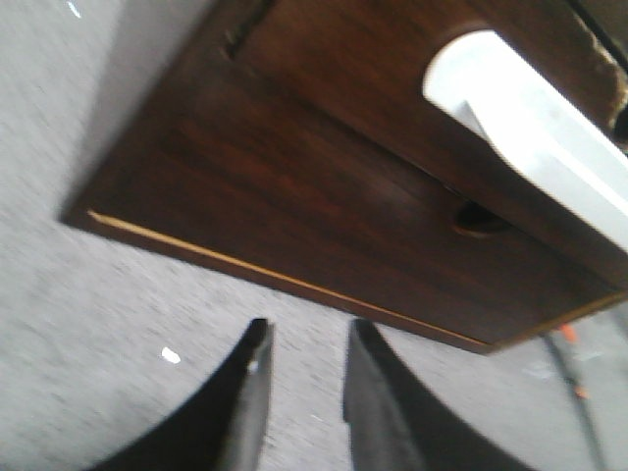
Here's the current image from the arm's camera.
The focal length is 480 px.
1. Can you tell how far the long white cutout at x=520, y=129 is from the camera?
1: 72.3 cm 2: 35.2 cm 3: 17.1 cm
3: 17.1 cm
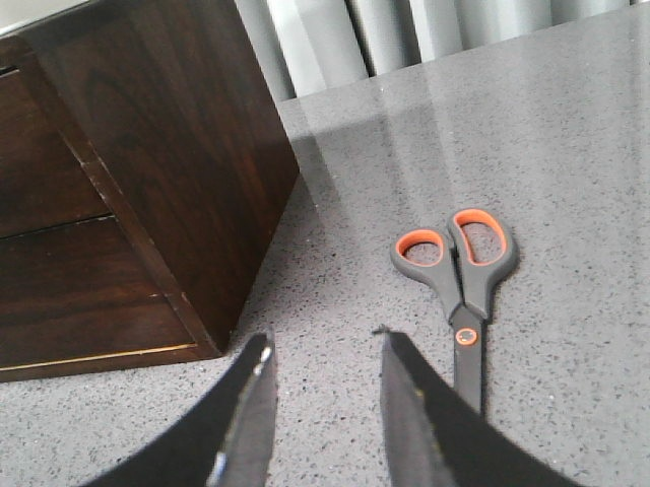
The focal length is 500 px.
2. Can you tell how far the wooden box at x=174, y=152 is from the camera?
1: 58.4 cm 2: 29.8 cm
2: 29.8 cm
